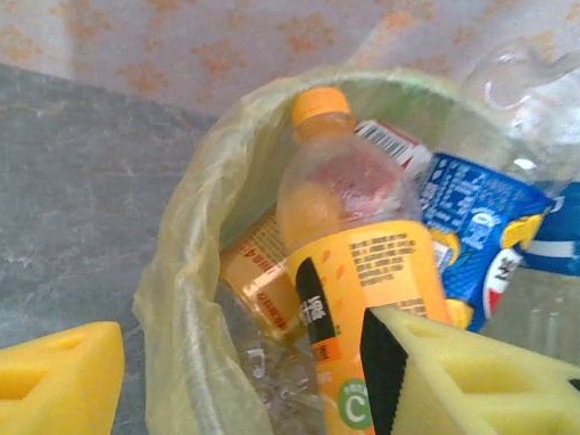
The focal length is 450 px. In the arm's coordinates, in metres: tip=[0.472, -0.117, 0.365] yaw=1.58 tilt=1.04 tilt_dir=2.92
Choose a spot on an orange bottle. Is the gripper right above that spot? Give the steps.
Orange bottle: pixel (366, 255)
Spot straight below the gripper: (160, 373)
Gap right in the image: about 0.068 m
Gap up in the image: about 0.039 m
Image right, in the arm's axes = (cos(yaw), sin(yaw)) = (cos(1.58), sin(1.58)) = (-0.009, 1.000)
Image up, in the arm's axes = (-sin(yaw), cos(yaw)) = (-1.000, -0.009)
Move = gap right * image right + gap up * image up = 0.068 * (-0.009, 1.000) + 0.039 * (-1.000, -0.009) = (-0.040, 0.068) m
New position = tip + move = (0.472, -0.117) + (-0.040, 0.068) = (0.432, -0.049) m
Length of the move = sqrt((-0.040)^2 + 0.068^2) = 0.079 m
Lined up (within 0.02 m)? 0.079 >= 0.02, so no
